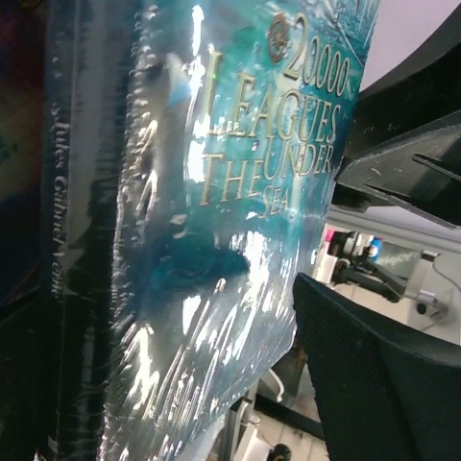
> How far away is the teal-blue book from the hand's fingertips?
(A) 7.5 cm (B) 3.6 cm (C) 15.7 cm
(A) 7.5 cm
